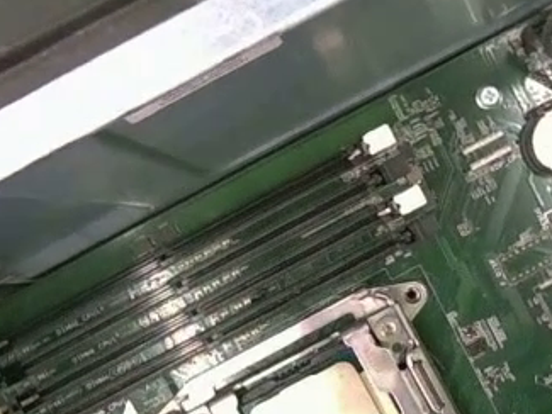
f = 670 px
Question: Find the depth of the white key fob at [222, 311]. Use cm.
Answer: I can't find the white key fob in this picture.

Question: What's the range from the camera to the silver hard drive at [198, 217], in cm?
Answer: I can't find the silver hard drive in this picture.

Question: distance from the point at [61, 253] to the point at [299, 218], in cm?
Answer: Approximately 8.0 centimetres.

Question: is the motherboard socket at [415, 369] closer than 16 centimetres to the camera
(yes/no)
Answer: no

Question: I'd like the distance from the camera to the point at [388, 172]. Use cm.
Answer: Approximately 20.6 centimetres.

